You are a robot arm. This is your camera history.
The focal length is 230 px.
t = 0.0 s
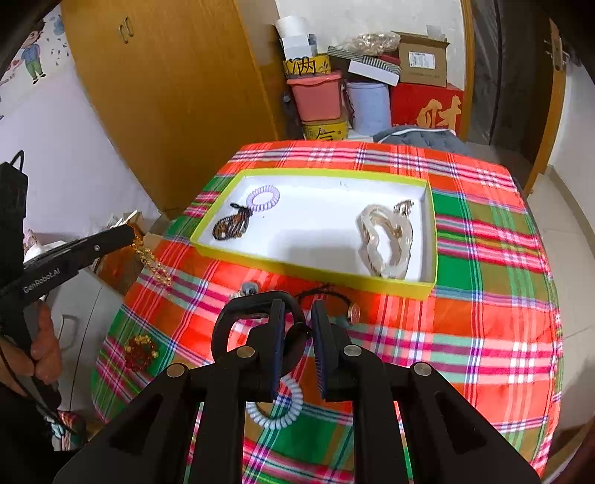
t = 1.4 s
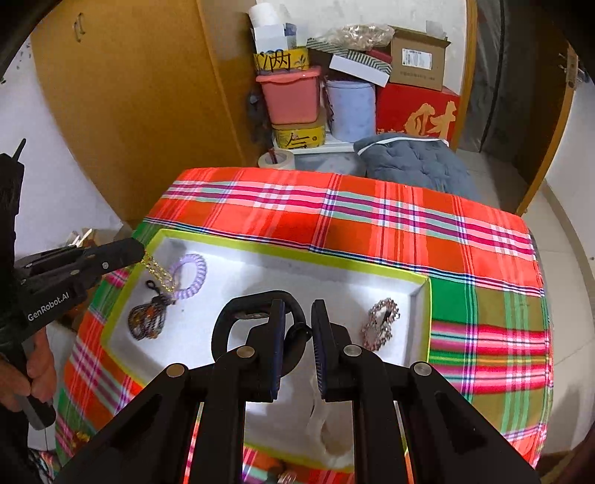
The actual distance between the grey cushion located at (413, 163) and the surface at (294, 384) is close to 698 millimetres.
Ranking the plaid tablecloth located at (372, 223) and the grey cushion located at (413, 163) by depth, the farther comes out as the grey cushion.
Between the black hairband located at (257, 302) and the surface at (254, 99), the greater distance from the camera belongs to the surface at (254, 99).
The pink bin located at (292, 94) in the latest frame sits 664 millimetres from the camera.
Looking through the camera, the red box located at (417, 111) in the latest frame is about 741 millimetres away.
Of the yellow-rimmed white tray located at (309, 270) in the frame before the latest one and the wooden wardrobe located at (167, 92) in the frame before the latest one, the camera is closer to the yellow-rimmed white tray.
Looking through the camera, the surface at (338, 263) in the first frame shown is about 242 millimetres away.
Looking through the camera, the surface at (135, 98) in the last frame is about 440 millimetres away.
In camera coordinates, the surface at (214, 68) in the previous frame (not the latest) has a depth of 523 millimetres.
